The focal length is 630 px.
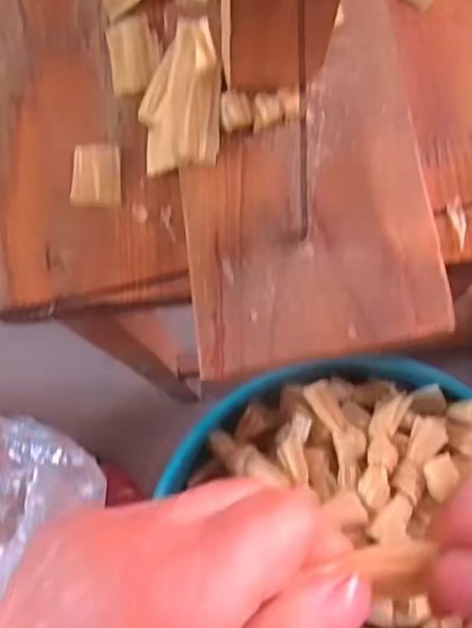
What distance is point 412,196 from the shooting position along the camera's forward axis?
0.853ft

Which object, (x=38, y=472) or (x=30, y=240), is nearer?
(x=30, y=240)

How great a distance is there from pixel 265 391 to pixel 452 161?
223 mm

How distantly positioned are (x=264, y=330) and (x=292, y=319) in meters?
0.012

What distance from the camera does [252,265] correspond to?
10.08 inches

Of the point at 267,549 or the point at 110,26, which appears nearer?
the point at 267,549

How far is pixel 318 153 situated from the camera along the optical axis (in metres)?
0.267

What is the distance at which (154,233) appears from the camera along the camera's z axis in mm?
274

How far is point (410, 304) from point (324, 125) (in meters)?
0.086

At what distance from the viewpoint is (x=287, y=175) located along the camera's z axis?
265 mm

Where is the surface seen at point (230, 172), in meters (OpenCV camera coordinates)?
(-0.002, -0.059, 0.268)

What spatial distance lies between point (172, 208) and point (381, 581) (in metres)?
0.173

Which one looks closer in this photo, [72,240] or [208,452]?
[72,240]

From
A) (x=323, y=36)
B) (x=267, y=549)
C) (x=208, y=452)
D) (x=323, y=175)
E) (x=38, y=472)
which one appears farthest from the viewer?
(x=38, y=472)

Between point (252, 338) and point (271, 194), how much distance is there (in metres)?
0.062

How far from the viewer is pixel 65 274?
0.272 m

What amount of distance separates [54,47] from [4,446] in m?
0.369

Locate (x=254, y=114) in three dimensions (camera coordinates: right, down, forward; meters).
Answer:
(0.008, -0.084, 0.269)

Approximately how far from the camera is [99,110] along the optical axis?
0.291m

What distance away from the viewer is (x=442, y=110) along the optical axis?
280 mm

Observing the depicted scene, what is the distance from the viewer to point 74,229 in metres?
0.275

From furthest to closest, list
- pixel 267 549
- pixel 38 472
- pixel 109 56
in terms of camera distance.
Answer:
pixel 38 472, pixel 109 56, pixel 267 549

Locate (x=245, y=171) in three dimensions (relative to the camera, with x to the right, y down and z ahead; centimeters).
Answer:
(0.4, -6.0, 26.8)
